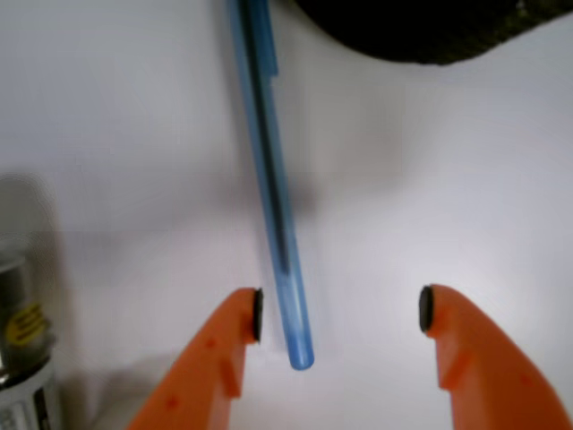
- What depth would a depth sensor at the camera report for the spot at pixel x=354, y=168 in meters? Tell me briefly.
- Around 0.091 metres.
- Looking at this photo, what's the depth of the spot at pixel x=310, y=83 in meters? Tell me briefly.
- I'd say 0.085 metres.
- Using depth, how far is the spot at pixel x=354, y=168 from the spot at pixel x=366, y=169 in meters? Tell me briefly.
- I get 0.004 metres.
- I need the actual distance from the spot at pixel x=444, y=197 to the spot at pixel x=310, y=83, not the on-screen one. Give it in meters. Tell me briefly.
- That's roughly 0.054 metres.
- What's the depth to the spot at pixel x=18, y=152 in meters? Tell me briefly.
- 0.077 metres, roughly.
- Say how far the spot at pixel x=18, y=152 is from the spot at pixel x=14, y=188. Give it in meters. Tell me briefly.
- They're about 0.009 metres apart.
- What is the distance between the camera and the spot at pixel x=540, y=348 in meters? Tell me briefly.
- The camera is 0.113 metres from the spot at pixel x=540, y=348.
